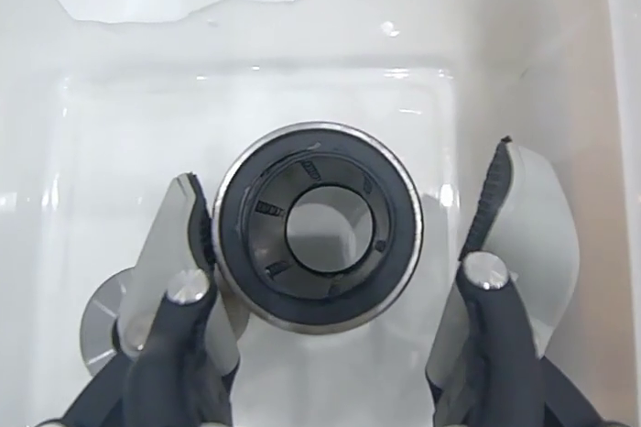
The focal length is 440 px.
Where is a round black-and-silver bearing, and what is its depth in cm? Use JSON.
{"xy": [268, 257], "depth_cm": 10.6}
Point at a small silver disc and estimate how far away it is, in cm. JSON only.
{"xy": [99, 330], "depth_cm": 12.4}
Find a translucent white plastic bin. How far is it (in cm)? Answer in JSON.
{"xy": [635, 93], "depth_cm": 8.3}
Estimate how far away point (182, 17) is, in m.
0.149
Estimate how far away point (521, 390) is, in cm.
6.9
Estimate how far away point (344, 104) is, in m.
0.184
